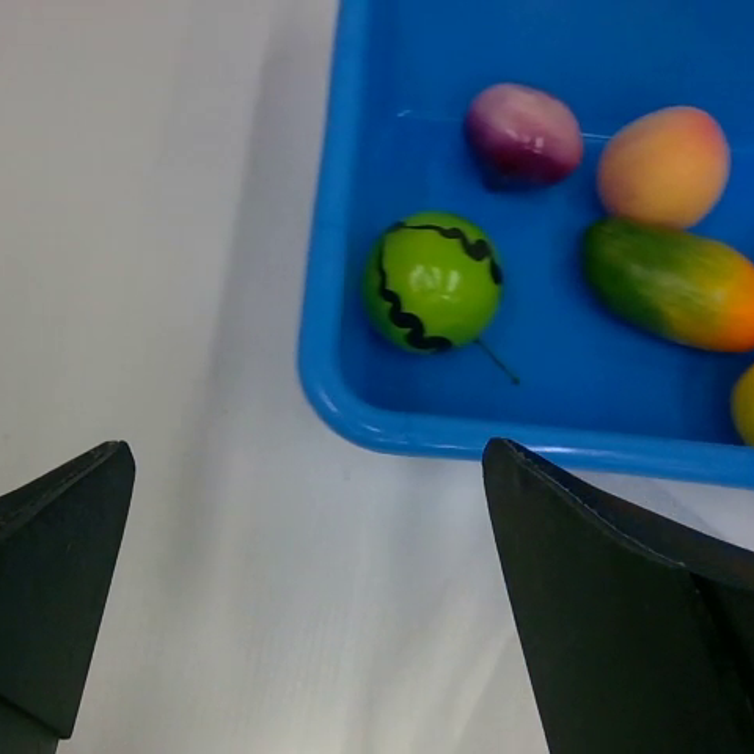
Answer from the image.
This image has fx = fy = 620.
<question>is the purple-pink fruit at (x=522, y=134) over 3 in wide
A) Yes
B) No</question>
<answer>B</answer>
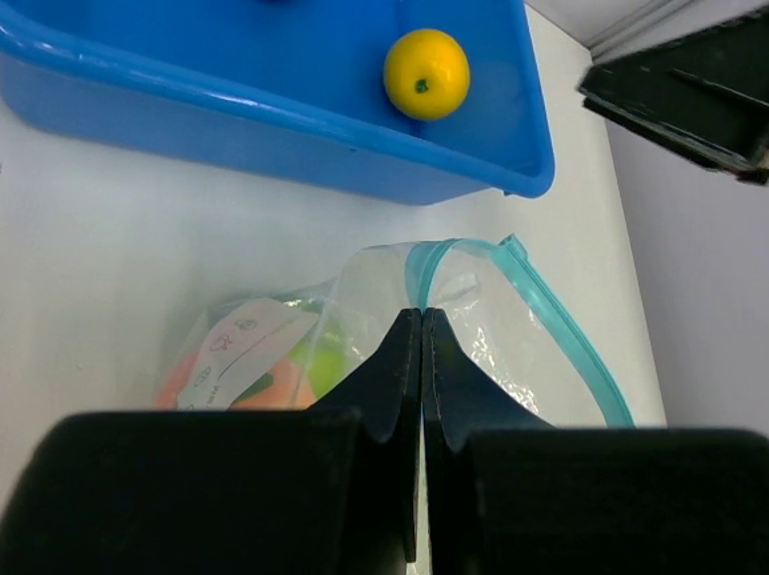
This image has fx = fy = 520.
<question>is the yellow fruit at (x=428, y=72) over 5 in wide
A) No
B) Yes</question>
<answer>A</answer>
